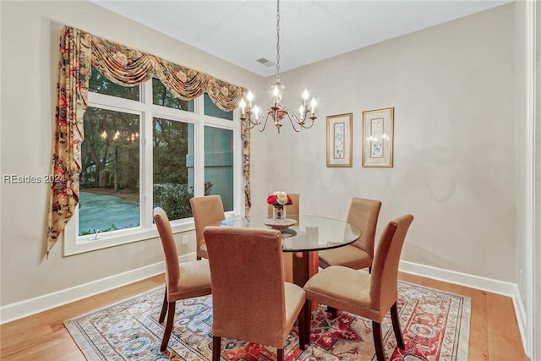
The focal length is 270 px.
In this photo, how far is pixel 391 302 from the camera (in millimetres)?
1798

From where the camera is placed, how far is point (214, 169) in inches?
162

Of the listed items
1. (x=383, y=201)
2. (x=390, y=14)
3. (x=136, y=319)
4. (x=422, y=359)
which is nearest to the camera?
(x=422, y=359)

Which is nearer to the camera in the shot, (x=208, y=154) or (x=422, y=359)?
(x=422, y=359)

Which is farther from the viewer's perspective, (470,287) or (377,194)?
(377,194)

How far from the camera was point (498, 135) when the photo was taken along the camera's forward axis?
8.99 ft

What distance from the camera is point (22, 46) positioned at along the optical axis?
2293 mm

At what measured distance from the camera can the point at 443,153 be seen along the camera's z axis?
10.0 ft

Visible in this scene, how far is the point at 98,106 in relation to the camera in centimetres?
283

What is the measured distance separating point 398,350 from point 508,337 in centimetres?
93

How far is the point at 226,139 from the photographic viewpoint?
430cm

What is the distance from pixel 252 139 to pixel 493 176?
323 centimetres

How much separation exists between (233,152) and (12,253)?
2864 millimetres

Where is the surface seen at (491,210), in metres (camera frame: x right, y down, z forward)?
(2.32, 0.31, 2.80)

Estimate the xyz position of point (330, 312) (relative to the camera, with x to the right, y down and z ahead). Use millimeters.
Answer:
(524, 1160, 2342)

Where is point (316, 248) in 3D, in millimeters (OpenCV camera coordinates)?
(317, 472, 1834)

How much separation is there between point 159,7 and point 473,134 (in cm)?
359

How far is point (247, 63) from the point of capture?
4.15 metres

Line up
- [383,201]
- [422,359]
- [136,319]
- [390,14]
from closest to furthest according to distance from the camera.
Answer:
[422,359]
[136,319]
[390,14]
[383,201]

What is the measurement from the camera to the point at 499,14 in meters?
2.73

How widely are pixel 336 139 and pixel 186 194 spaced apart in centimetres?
230

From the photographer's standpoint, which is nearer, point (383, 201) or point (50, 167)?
point (50, 167)

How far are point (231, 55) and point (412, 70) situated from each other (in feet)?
7.99
